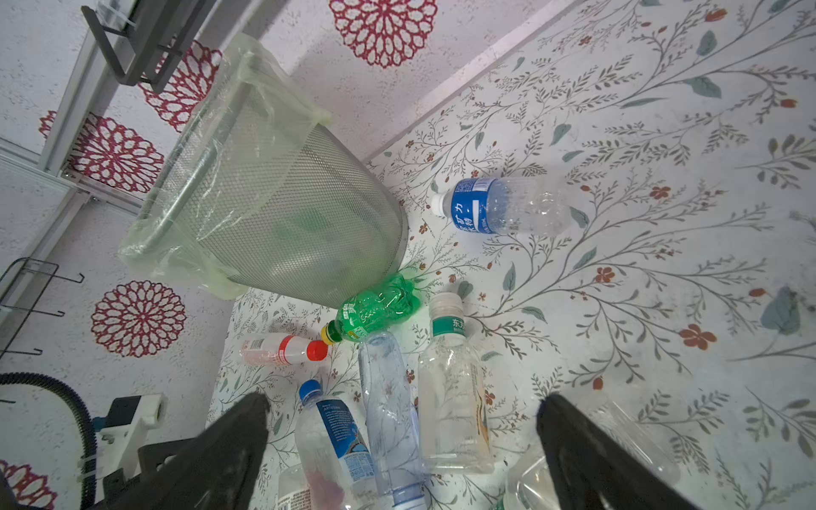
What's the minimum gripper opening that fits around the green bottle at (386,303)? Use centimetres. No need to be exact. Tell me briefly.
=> About 5 cm, judging by the image.
